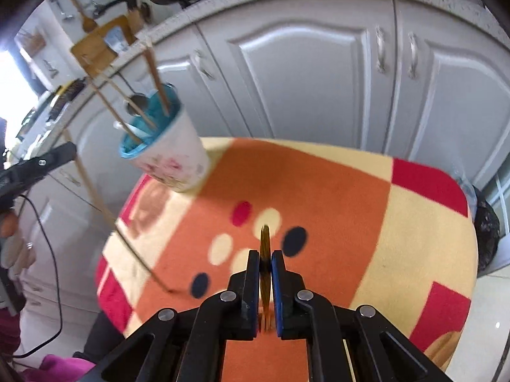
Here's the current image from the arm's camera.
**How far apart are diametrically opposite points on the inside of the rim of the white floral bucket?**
Around 112 millimeters.

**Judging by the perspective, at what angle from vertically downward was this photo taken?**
Around 38°.

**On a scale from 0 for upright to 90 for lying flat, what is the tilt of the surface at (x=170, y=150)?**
Around 7°.

